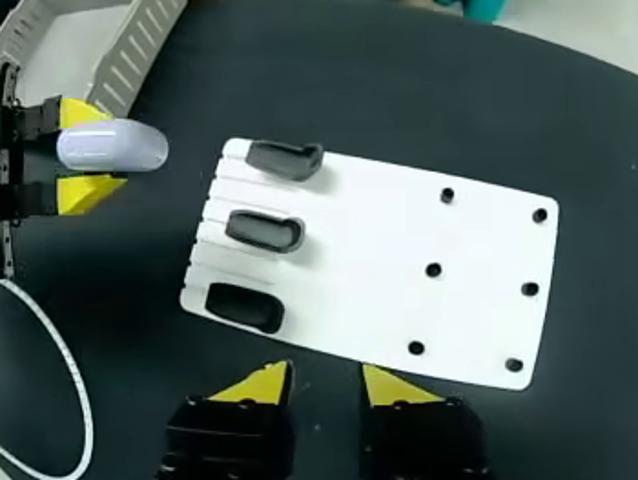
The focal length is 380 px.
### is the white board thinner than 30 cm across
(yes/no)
yes

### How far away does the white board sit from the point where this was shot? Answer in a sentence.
The white board sits 29.1 cm from the camera.

